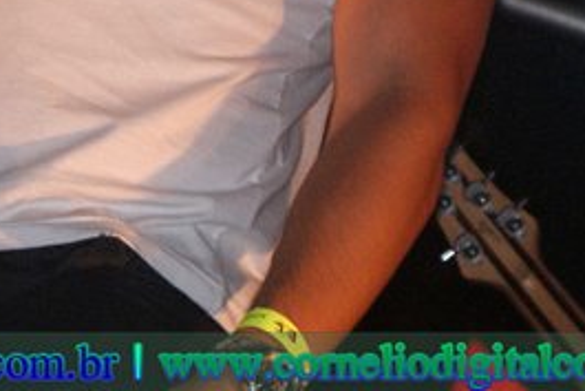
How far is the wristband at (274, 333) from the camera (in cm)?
284.0
